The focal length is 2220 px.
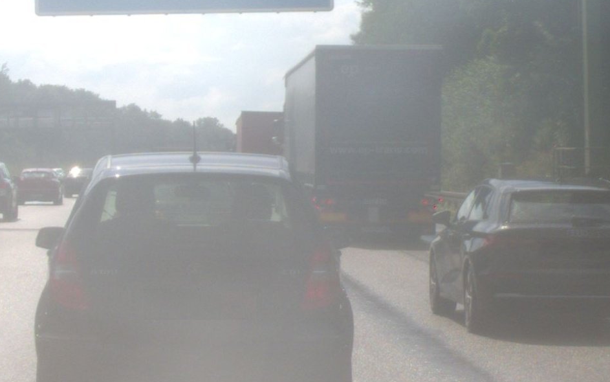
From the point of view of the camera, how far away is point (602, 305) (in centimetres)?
1953

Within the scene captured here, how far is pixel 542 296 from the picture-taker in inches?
768

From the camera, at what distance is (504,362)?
1747 centimetres

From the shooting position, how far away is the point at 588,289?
1946 centimetres

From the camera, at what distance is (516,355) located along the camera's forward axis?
59.9 ft

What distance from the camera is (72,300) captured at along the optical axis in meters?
11.7

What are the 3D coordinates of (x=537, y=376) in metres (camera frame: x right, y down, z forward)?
(1.71, 1.35, 16.28)

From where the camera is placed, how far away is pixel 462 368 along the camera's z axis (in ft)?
54.7

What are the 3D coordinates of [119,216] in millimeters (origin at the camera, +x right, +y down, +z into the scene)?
(-977, 135, 11626)

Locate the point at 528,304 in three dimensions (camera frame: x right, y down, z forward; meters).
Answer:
(1.96, 0.99, 19.49)

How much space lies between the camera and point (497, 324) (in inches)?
782

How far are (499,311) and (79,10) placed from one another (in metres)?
40.8

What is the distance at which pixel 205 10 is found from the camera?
59436 millimetres
